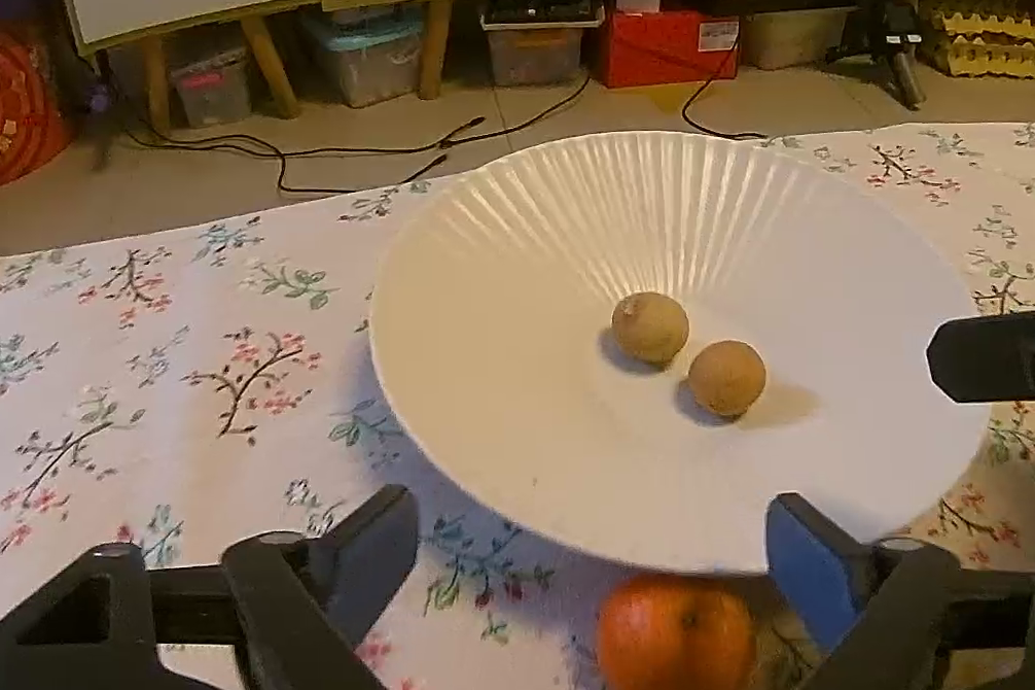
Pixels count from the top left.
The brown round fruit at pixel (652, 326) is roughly 3 centimetres across.
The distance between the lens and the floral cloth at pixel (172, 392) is 27 centimetres.
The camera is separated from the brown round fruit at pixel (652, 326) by 27 centimetres.
